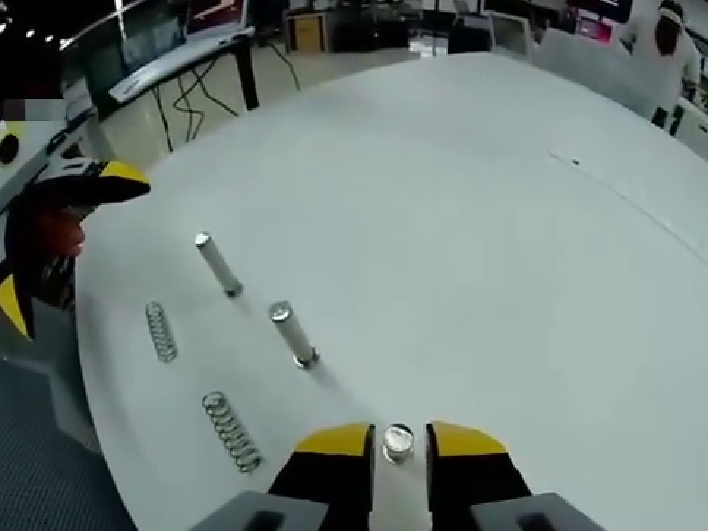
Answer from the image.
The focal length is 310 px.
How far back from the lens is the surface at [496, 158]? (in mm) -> 332 mm.
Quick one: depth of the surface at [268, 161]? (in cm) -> 36.7 cm.
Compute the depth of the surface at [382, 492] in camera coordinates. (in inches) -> 5.2 in.
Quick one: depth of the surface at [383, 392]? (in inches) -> 6.7 in.
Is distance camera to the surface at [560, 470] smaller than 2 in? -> No.
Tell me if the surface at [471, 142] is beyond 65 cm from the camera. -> No.
